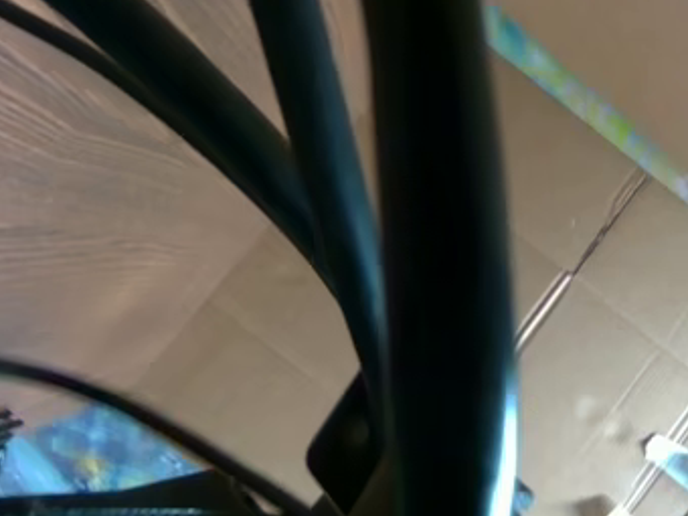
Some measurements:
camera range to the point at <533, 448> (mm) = 1033
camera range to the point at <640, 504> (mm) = 1017
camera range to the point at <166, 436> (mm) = 1091
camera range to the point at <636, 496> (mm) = 1018
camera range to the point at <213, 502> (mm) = 185
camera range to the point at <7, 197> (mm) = 409
